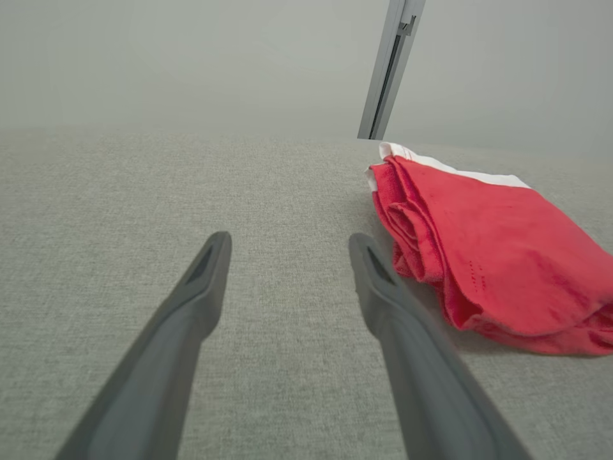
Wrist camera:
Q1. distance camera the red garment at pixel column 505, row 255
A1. Roughly 18 cm.

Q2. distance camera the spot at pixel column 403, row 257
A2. Roughly 19 cm.

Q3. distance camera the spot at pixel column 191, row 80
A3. Roughly 62 cm.

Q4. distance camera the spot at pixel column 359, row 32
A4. Roughly 60 cm.

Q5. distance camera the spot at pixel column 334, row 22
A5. Roughly 58 cm.

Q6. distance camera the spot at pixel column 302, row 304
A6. Roughly 19 cm.

